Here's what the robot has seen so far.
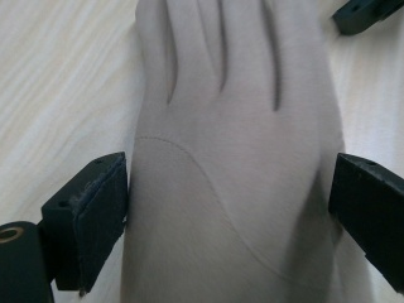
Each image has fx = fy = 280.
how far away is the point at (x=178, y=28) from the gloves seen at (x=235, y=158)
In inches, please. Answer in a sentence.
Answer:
That's roughly 3.5 in.
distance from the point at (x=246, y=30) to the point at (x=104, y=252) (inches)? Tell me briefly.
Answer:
About 5.3 in apart.
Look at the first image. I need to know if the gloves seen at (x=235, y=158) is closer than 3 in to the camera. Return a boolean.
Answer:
False
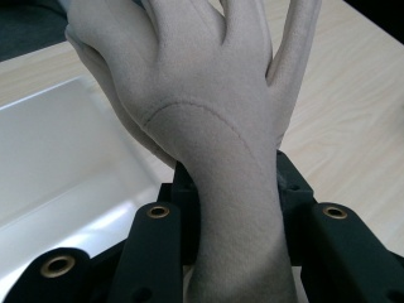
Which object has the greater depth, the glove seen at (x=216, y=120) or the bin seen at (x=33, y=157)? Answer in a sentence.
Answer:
The bin lies farther out.
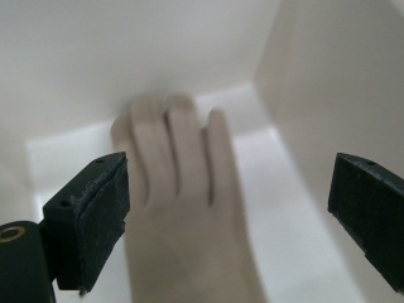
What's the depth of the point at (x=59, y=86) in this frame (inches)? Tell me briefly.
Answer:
About 8.9 in.
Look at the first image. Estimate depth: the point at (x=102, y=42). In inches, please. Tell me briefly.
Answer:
Looks like 6.1 in.
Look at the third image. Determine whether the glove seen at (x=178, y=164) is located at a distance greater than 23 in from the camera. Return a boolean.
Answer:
False
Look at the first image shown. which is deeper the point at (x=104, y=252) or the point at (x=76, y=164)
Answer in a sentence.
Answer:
The point at (x=76, y=164) is more distant.
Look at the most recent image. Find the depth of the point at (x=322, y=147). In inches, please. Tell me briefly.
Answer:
8.7 in.
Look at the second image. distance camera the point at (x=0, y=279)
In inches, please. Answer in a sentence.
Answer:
It's about 10.4 in away.
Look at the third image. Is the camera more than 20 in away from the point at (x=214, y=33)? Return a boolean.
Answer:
False
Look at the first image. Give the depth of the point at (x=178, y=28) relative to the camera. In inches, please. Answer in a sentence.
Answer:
The depth is 6.0 in.
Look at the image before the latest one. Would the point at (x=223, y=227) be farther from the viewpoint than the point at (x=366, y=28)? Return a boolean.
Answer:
False
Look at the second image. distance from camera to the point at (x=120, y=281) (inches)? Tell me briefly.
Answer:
Roughly 2.0 in.
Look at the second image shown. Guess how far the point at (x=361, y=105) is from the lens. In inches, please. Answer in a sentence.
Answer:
The point at (x=361, y=105) sits about 17.3 in away.
